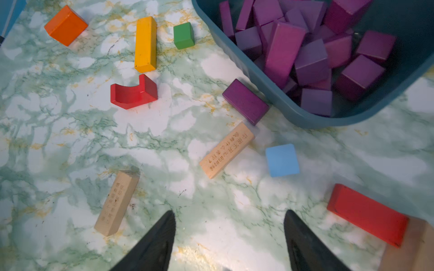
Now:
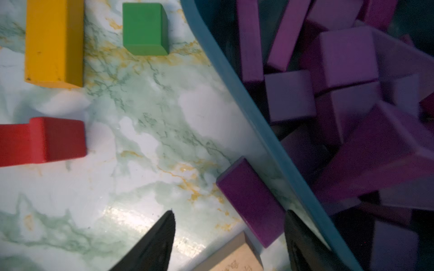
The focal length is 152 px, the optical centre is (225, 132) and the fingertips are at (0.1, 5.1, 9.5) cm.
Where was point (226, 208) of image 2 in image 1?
[231, 113]
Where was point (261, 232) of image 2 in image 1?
[250, 114]
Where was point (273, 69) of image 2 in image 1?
[238, 30]
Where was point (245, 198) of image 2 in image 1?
[238, 97]
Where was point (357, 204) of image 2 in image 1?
[294, 86]
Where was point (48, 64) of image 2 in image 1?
[143, 58]
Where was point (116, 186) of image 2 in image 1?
[172, 112]
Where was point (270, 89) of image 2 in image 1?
[238, 38]
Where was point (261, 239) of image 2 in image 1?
[251, 119]
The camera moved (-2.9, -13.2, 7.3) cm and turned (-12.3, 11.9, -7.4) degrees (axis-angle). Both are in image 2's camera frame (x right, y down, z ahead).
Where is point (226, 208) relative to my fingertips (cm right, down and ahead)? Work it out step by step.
In image 1: (231, 113)
Lens distortion: small
Without the rotation = (231, 113) rotated by (12.3, -11.9, 7.4) degrees = (203, 77)
Shift in y = 77 − 208 = -131 px
Pixels from centre = 77 − 132 = -55 px
Depth = (focal length × move down − pixels from centre × move ahead) ÷ shift = (152 × (-13.2) − (-55) × 7.3) ÷ (-131) = (-2006.4 − (-401.5)) ÷ (-131) = -1604.9 ÷ (-131) = 12.3 cm
Right of the camera ≈ 0.1 cm
Down from the camera ≈ 5.8 cm
From the fingertips = (right, down, depth) − fingertips = (0.1, 5.8, 12.3) − (0.1, 5.1, 9.5) = (0.0, 0.7, 2.8) cm
Would the fingertips close on that exact spot? no
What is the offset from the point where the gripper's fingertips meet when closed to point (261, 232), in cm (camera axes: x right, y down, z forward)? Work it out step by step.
In image 1: (250, 114)
Lens distortion: small
Without the rotation = (250, 114) rotated by (12.3, -11.9, 7.4) degrees = (223, 81)
Shift in y = 81 − 232 = -151 px
Pixels from centre = 81 − 132 = -51 px
Depth = (focal length × move down − pixels from centre × move ahead) ÷ shift = (152 × (-13.2) − (-51) × 7.3) ÷ (-151) = (-2006.4 − (-372.3)) ÷ (-151) = -1634.1 ÷ (-151) = 10.8 cm
Right of the camera ≈ 2.6 cm
Down from the camera ≈ 6.6 cm
From the fingertips = (right, down, depth) − fingertips = (2.6, 6.6, 10.8) − (0.1, 5.1, 9.5) = (2.5, 1.5, 1.3) cm
Would the fingertips close on that exact spot? no
